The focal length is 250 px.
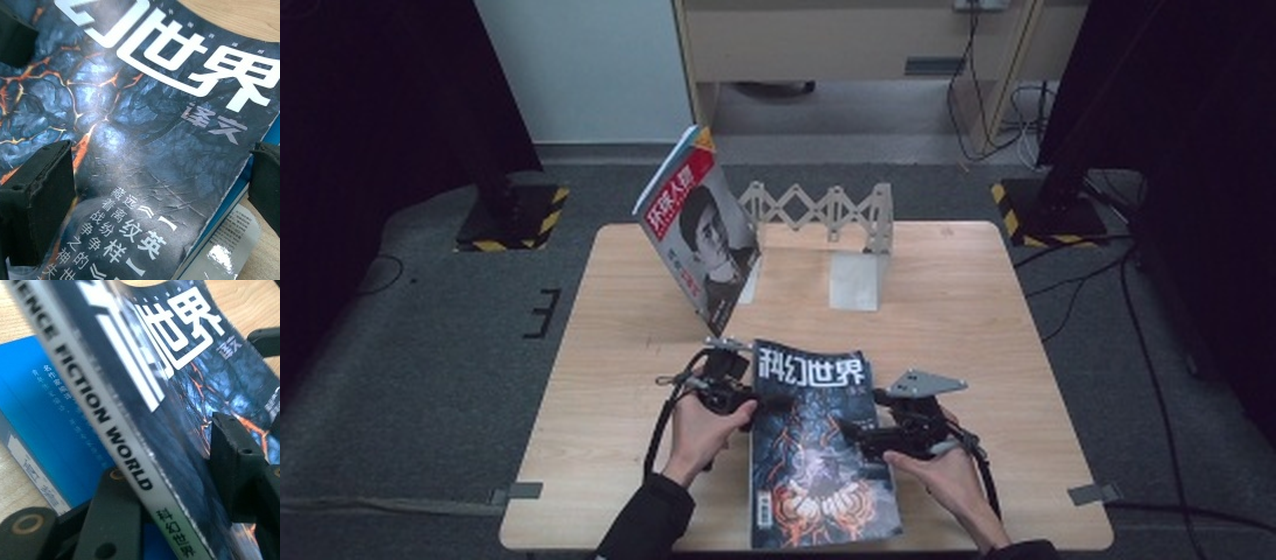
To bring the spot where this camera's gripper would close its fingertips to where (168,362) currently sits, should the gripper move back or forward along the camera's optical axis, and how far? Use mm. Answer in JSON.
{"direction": "forward", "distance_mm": 34}

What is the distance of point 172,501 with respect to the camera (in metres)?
0.062

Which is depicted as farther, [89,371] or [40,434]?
[40,434]

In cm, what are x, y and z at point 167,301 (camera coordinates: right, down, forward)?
(1.8, -7.8, 16.5)

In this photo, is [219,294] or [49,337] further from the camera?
[219,294]

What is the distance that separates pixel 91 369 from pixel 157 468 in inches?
1.14

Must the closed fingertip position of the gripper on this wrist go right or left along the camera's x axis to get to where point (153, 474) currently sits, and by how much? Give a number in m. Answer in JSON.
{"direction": "left", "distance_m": 0.017}

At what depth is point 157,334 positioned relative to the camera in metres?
0.149

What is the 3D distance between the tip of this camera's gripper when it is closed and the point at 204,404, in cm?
3.7

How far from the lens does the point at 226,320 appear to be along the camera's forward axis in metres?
0.188

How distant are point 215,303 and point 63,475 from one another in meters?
0.165

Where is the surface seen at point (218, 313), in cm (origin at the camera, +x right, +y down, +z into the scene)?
(6.0, -8.1, 18.7)

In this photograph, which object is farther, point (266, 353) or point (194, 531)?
point (266, 353)

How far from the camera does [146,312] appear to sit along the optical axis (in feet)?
0.500

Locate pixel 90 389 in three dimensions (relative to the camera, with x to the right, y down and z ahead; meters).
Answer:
(-0.012, -0.008, 0.065)

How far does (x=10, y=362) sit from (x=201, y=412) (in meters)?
0.092

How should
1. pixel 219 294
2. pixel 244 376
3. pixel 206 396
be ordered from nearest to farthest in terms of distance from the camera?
1. pixel 206 396
2. pixel 244 376
3. pixel 219 294

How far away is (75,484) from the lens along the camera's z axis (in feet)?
0.344

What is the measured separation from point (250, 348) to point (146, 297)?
90 millimetres

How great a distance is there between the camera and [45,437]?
107 millimetres

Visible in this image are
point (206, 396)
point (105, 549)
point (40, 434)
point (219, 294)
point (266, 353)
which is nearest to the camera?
point (105, 549)

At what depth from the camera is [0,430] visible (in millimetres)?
117

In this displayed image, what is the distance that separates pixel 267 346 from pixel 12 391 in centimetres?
18.4

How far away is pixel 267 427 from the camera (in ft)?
0.527

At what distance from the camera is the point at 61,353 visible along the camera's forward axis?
0.210ft

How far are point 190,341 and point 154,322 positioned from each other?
0.027m

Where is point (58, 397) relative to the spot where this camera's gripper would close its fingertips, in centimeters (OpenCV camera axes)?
(-5.6, -1.7, 0.5)
